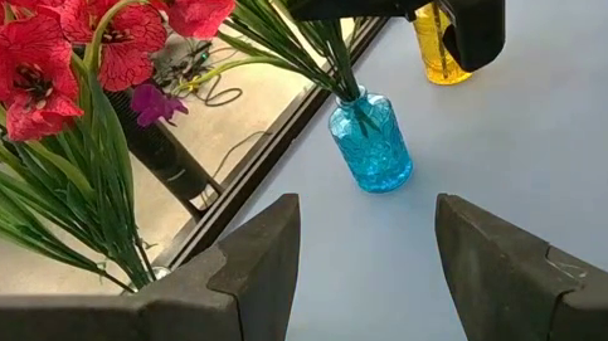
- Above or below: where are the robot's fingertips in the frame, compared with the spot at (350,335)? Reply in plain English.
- The robot's fingertips appear above the spot at (350,335) in the frame.
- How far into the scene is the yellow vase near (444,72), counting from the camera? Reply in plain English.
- 48.6cm, roughly.
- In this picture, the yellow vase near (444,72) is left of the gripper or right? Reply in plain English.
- Hmm, right.
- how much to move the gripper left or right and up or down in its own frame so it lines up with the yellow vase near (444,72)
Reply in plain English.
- Shift 12.3cm right and 3.5cm down.
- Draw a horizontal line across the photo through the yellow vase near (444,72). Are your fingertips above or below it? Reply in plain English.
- The fingertips appear below the yellow vase near (444,72) in the photo.
